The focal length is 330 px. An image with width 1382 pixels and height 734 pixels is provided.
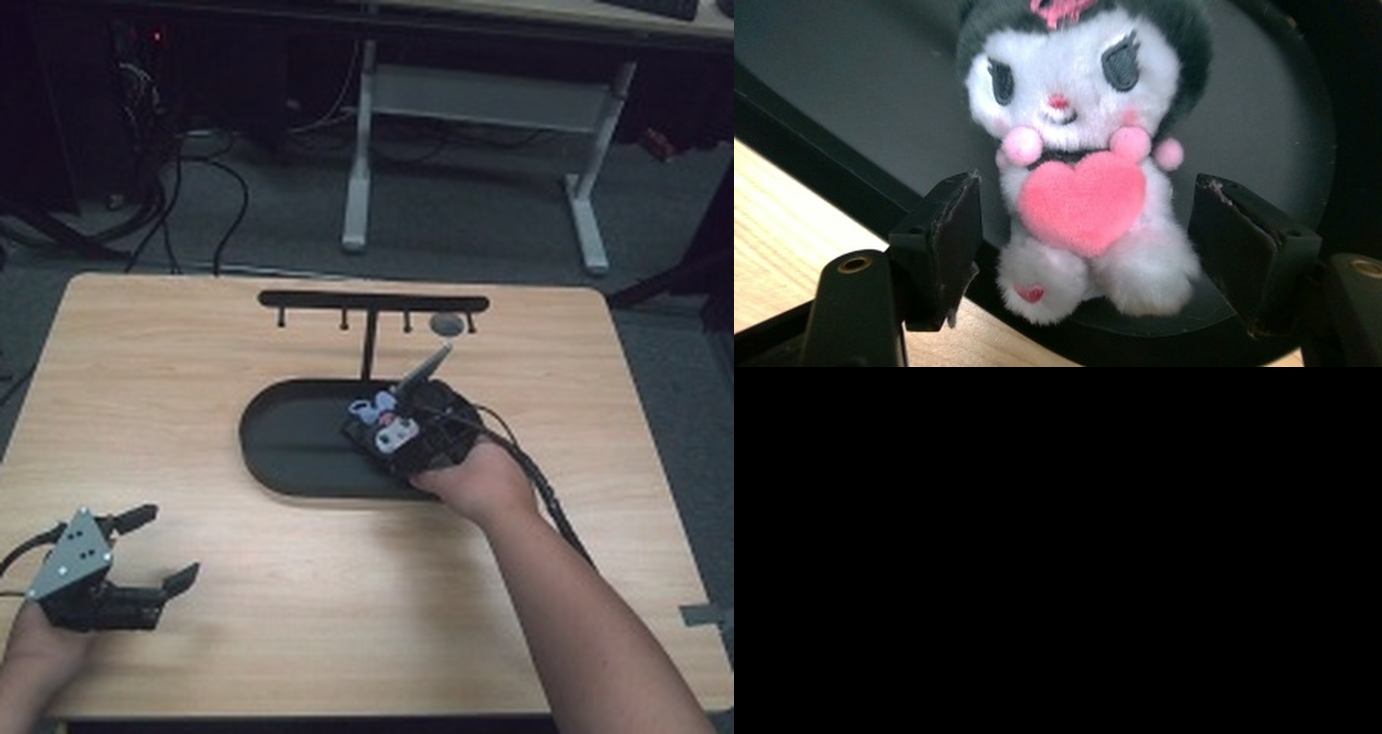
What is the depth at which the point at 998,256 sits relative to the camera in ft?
0.421

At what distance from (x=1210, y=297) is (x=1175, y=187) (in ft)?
0.151

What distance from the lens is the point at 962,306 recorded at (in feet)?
0.425

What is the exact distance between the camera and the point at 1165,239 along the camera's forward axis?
3.12 inches

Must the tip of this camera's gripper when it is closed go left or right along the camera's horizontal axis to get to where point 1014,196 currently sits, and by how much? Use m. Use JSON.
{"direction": "left", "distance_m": 0.020}

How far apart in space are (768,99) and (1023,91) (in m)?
0.110

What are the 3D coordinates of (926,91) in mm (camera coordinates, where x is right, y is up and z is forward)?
(-50, 36, 128)

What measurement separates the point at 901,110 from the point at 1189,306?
0.446ft

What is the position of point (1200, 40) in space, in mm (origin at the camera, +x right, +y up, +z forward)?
(35, 34, 80)

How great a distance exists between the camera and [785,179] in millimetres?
128

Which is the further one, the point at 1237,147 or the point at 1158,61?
the point at 1237,147

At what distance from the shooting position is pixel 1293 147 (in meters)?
0.131

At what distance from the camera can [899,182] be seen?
12.7cm

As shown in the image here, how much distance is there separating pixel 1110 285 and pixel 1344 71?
11.9 cm

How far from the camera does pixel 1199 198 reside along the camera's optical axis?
3.64 inches

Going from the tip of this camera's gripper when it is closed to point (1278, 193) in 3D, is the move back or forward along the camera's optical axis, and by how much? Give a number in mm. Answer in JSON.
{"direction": "forward", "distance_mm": 19}

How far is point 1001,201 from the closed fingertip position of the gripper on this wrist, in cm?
3.4

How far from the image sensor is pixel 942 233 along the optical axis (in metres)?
0.071

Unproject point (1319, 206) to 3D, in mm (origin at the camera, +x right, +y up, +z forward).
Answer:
(103, -9, 130)

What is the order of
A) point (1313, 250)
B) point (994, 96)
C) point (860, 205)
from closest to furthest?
point (1313, 250), point (994, 96), point (860, 205)

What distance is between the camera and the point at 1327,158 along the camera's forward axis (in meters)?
0.130

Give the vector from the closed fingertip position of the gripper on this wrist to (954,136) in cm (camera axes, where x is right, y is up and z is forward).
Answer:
(-4.8, 2.4, 1.6)

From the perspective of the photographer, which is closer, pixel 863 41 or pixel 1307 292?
pixel 1307 292

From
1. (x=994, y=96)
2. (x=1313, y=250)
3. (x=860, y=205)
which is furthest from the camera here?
(x=860, y=205)

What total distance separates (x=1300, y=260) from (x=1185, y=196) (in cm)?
6.6

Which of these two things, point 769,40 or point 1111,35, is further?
point 769,40

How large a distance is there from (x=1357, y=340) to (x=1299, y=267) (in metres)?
0.018
